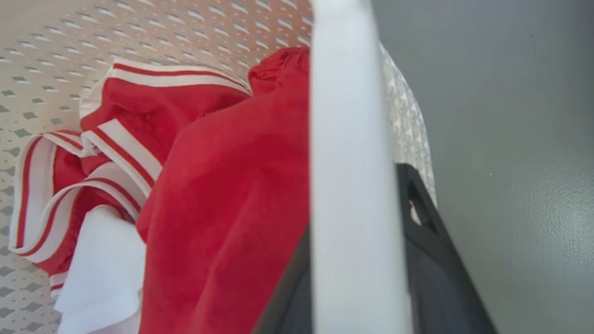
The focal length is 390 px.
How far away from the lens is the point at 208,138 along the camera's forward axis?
14.9 centimetres

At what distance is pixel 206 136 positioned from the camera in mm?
150

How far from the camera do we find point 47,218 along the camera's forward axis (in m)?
0.254

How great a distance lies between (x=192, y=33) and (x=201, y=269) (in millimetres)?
115

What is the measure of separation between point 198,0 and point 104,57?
0.075 m

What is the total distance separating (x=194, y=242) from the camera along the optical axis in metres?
0.158

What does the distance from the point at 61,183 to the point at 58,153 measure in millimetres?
19

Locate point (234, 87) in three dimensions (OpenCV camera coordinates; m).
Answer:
(-0.032, -0.042, 0.212)

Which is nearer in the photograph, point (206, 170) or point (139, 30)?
point (206, 170)

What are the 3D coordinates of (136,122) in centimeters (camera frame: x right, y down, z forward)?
(-8.4, -2.4, 22.0)

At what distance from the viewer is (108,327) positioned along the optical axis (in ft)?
0.660

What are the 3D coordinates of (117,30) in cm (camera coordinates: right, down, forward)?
(-9.0, -6.9, 20.7)

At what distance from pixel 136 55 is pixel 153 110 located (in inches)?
1.22

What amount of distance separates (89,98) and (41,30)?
44 mm

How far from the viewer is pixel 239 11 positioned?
0.179 metres

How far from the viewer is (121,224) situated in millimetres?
219

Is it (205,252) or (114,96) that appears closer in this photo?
(205,252)

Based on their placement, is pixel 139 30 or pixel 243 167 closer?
pixel 243 167

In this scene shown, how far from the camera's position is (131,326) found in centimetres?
19.8

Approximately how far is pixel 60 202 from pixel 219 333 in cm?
16.9

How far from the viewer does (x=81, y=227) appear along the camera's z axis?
0.239 m
